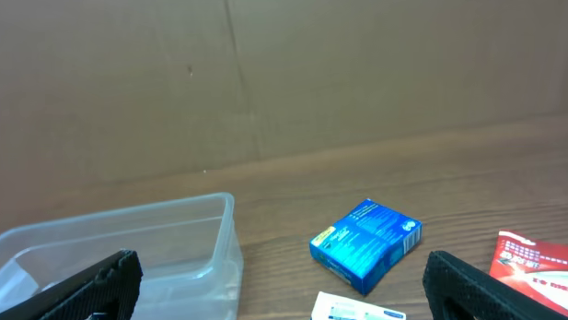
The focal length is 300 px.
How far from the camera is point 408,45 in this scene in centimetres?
55.8

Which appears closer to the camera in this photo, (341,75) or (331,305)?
(331,305)

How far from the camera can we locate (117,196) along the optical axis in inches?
25.03

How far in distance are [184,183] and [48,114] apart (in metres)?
0.34

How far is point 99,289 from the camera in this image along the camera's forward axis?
0.07m

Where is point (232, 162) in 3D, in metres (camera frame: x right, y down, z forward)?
(-0.117, 0.006, 0.676)

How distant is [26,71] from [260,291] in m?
0.65

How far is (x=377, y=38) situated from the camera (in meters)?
0.55

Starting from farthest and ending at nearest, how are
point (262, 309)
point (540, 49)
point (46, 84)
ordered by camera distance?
point (46, 84) > point (540, 49) > point (262, 309)

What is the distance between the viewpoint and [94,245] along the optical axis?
0.40m

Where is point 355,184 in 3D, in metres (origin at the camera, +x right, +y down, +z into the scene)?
(0.121, 0.042, 0.508)

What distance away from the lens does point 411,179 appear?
49.1cm

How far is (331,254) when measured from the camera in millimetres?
341

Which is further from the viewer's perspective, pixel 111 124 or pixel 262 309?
pixel 111 124

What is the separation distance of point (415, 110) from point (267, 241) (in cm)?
40.8

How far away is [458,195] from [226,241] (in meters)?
0.34

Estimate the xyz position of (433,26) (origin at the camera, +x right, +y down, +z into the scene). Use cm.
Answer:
(27.2, -24.3, 54.3)

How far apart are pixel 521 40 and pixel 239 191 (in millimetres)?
587

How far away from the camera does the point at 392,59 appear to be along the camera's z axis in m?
0.57

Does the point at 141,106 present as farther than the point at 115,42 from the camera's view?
Yes

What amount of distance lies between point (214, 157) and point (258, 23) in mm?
295

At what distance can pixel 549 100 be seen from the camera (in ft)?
1.94

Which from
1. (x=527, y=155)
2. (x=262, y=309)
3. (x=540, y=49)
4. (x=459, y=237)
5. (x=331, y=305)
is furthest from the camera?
(x=540, y=49)
